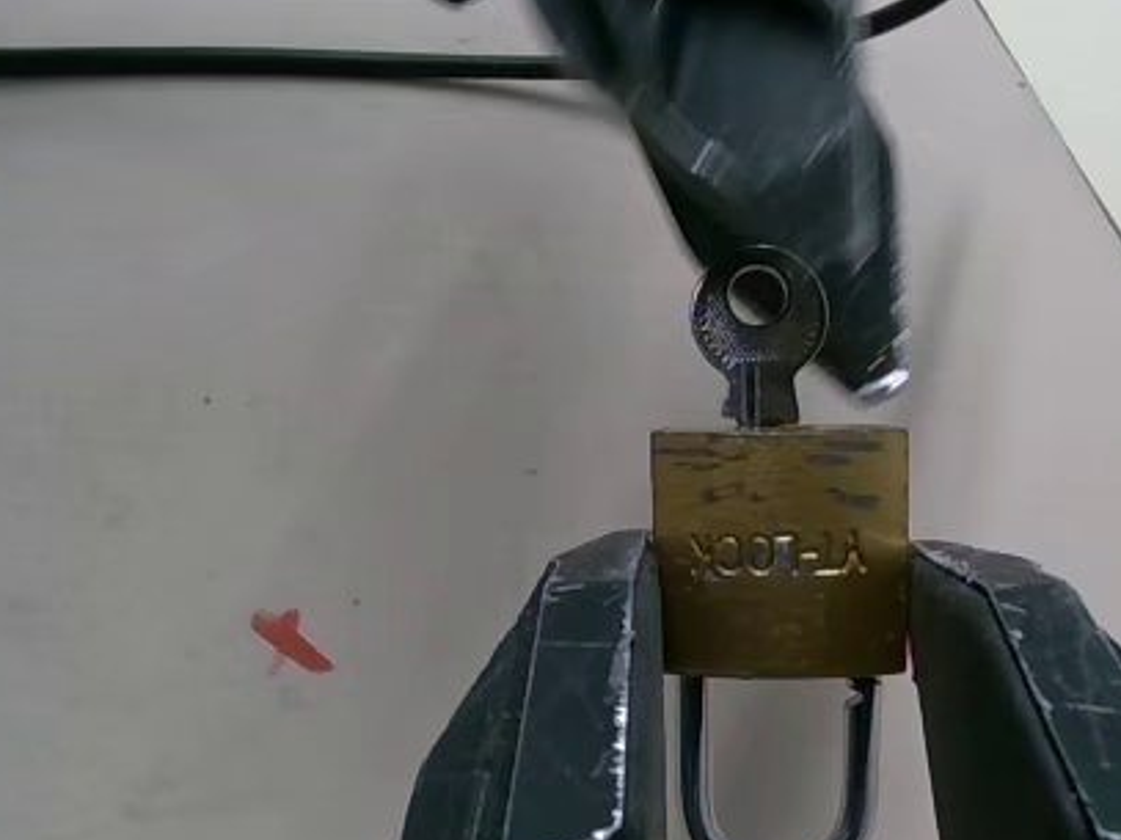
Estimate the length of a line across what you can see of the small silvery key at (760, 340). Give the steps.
Physical size ~ 1.4 cm
Endpoints: (695, 340), (822, 340)
Apparent size = 822 - 695 = 127 px
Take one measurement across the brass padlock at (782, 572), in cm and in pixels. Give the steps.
Physical size ~ 2.5 cm
Endpoints: (778, 428), (785, 678)
Apparent size = sqrt((785 - 778)**2 + (678 - 428)**2) = 250 px
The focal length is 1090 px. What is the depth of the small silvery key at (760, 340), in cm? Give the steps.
Depth = focal length * physical size / apparent size = 1090 * 1.4 / 127 = 12.0 cm
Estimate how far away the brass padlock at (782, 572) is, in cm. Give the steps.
Depth = focal length * physical size / apparent size = 1090 * 2.5 / 250 = 10.9 cm
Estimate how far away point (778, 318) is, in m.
0.116
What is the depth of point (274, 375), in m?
0.209
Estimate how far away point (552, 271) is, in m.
0.238
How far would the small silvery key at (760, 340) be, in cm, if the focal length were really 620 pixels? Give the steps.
Depth = focal length * physical size / apparent size = 620 * 1.4 / 127 = 6.8 cm
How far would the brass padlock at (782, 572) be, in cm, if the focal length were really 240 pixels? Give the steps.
Depth = focal length * physical size / apparent size = 240 * 2.5 / 250 = 2.4 cm
